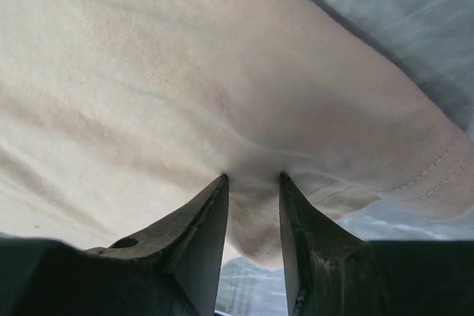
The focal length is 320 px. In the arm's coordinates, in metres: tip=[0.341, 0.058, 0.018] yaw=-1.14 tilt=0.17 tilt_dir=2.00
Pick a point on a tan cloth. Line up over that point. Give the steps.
Tan cloth: at (157, 70)
Going straight down, the gripper lands at: (254, 175)
Offset right in the picture ≈ -0.033 m
Offset up in the picture ≈ 0.056 m
Picture right, in the arm's axes = (cos(yaw), sin(yaw)) = (cos(-1.14), sin(-1.14)) = (0.418, -0.909)
Picture up, in the arm's axes = (-sin(yaw), cos(yaw)) = (0.909, 0.418)
Move = offset right · picture right + offset up · picture up = -0.033 · (0.418, -0.909) + 0.056 · (0.909, 0.418) = (0.037, 0.053) m
New position = tip + move = (0.341, 0.058) + (0.037, 0.053) = (0.378, 0.111) m
Distance to move = √(0.037² + 0.053²) = 0.065 m
Lined up to begin with (within 0.02 m)? 0.065 ≥ 0.02, so no
